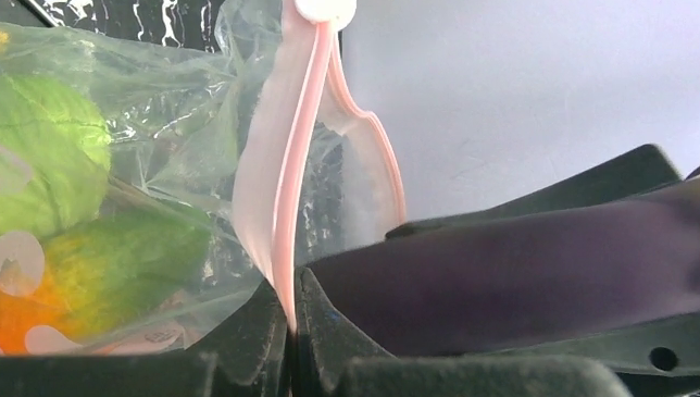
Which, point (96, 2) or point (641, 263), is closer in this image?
point (641, 263)

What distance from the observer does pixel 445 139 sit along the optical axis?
80.8 cm

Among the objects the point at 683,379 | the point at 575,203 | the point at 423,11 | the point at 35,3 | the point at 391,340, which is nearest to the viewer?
the point at 391,340

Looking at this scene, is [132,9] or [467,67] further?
[467,67]

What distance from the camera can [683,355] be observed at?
0.562ft

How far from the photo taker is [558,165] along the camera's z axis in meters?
0.75

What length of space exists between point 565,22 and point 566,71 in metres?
0.07

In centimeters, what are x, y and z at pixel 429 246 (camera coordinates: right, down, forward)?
(2.7, 1.7, 16.5)

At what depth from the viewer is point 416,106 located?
82.2 centimetres

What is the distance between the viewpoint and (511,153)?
771mm

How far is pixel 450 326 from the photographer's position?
0.15 metres

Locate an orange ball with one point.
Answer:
[11, 318]

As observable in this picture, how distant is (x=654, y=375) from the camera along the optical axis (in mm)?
181

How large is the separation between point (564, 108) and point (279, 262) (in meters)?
0.72

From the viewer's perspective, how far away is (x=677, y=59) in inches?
26.92

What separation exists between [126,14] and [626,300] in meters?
0.43

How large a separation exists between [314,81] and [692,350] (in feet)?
0.52

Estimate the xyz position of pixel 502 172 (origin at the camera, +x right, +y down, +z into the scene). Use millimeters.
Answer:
(240, -40, 778)
